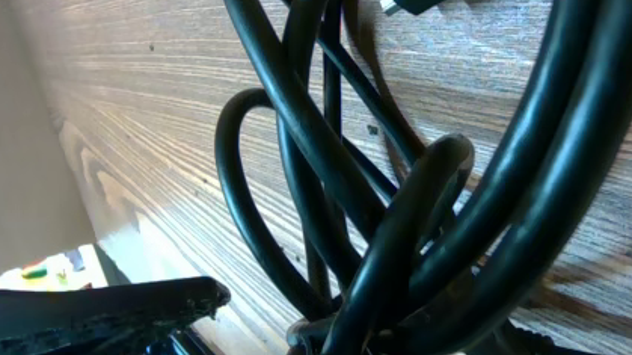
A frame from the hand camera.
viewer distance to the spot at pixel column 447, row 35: 0.13m
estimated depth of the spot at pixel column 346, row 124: 0.18m
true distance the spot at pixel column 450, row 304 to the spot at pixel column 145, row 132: 0.35m
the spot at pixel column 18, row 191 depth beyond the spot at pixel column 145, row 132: 0.35m
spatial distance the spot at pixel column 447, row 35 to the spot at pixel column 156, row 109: 0.26m
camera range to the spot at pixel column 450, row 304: 0.08m
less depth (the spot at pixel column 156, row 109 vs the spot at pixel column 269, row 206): the spot at pixel column 269, row 206
